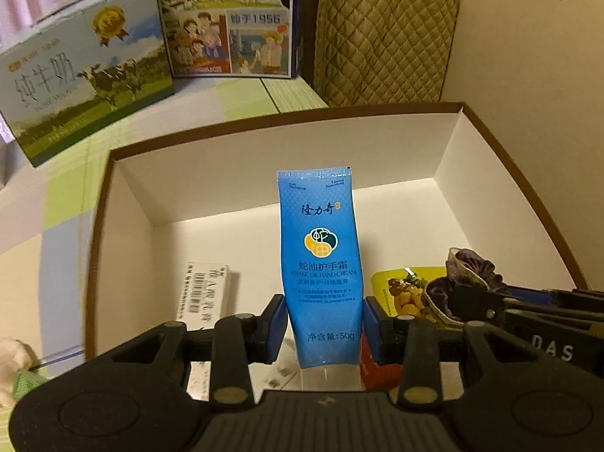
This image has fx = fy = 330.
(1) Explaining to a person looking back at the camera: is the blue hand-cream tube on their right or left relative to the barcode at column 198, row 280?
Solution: left
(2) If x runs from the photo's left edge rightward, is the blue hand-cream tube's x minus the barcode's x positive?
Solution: yes
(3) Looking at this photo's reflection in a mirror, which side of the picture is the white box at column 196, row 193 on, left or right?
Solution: right
